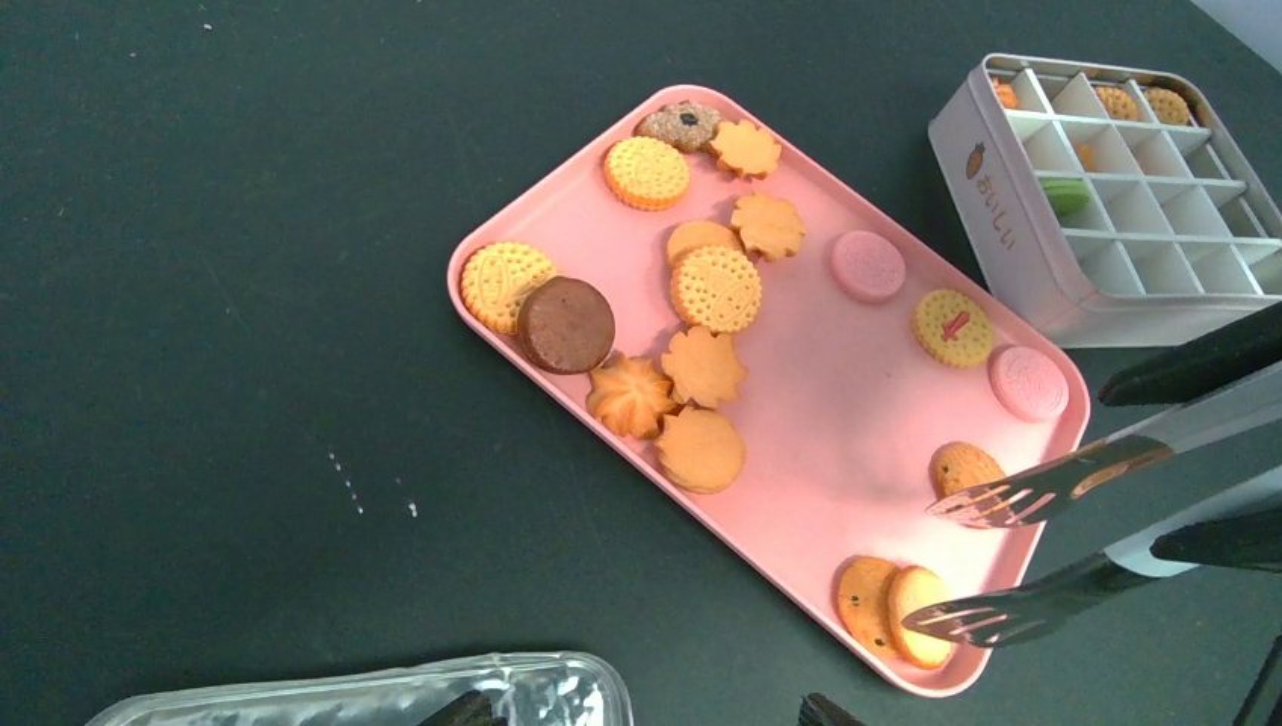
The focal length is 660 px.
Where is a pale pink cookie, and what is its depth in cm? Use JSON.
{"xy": [1025, 377], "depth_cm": 36.3}
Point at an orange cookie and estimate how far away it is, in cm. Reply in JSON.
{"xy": [767, 223], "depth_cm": 35.9}
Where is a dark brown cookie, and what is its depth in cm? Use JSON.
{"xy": [567, 316], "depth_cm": 29.4}
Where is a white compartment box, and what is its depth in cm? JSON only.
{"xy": [1133, 273], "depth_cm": 36.8}
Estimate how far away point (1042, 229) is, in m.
0.358
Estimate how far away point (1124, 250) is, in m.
0.371
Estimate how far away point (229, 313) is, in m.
0.288
